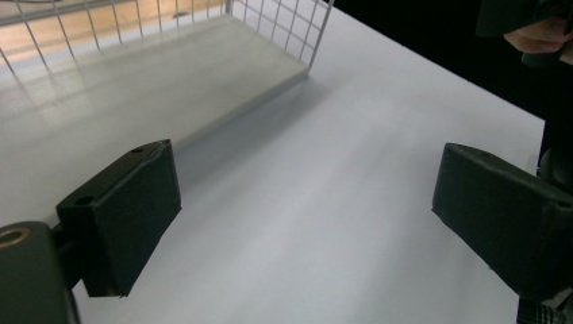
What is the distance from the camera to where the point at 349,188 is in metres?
0.288

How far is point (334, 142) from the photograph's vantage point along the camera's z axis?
1.063ft

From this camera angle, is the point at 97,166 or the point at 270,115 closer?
the point at 97,166

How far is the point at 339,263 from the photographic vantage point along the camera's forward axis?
0.235 m

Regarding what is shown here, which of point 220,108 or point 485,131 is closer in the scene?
point 220,108

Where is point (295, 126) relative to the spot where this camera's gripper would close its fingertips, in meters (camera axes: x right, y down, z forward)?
(0.005, -0.035, 0.218)

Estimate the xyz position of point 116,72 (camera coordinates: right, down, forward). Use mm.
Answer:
(-171, -91, 294)

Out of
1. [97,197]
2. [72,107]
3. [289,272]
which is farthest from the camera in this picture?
[72,107]

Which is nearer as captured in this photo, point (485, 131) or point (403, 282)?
point (403, 282)

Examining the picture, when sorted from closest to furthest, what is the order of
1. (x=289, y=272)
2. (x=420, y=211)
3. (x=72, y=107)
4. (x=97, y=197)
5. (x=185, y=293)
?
(x=97, y=197) → (x=185, y=293) → (x=289, y=272) → (x=72, y=107) → (x=420, y=211)

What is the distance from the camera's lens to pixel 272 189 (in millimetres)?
266

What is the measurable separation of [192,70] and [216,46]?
62 millimetres

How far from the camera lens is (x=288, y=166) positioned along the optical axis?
0.287 meters

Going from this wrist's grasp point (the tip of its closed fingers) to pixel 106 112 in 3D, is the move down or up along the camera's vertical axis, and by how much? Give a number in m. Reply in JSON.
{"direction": "up", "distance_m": 0.039}

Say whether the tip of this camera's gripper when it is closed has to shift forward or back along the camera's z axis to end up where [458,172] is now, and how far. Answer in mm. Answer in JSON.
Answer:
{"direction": "back", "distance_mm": 21}

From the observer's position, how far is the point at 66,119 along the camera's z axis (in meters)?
0.245

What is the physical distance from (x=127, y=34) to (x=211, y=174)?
0.729ft

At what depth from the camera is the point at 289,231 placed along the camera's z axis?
243mm

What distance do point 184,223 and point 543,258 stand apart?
0.213 meters

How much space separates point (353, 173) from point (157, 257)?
194 mm

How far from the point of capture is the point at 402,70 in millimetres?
460

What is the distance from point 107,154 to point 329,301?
0.677ft

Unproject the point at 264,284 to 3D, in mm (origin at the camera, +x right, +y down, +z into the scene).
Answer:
(-16, 88, 212)

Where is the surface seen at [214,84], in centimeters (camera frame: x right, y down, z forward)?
(-7.8, -8.4, 31.5)

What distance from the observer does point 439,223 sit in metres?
0.287

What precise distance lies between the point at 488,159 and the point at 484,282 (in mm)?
236

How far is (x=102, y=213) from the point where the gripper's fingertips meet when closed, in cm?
6.5
